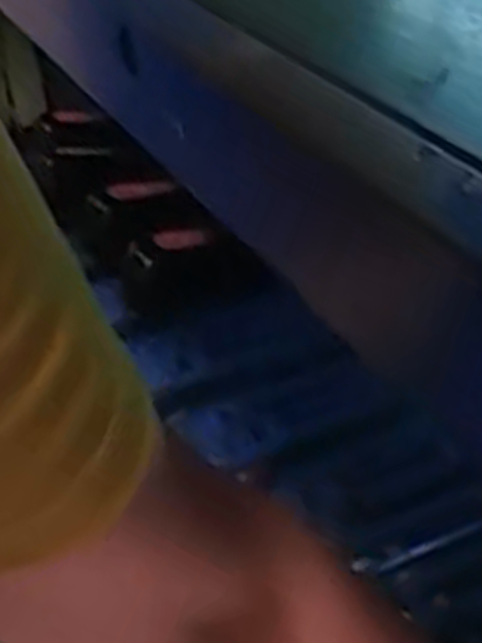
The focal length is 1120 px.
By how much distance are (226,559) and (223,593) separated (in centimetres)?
1.2

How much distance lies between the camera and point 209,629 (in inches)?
15.00

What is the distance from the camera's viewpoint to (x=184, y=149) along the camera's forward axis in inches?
21.85

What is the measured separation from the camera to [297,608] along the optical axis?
0.395 meters

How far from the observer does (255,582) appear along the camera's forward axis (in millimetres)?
385

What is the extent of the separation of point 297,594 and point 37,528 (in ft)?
0.475

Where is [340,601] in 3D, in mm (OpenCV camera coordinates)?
(36, 100, 404)

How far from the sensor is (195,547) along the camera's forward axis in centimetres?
36.7

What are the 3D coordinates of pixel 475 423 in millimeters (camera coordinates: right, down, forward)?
(75, 33, 356)

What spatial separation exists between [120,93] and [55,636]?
0.342 m

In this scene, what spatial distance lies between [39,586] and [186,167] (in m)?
0.282

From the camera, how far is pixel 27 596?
0.332 m

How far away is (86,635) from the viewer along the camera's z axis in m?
0.352

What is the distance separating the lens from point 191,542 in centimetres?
36.6

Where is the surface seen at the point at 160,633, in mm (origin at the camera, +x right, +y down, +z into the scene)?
(-25, 101, 372)

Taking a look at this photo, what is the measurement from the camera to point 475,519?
0.885 m

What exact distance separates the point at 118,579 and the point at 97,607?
0.40 inches
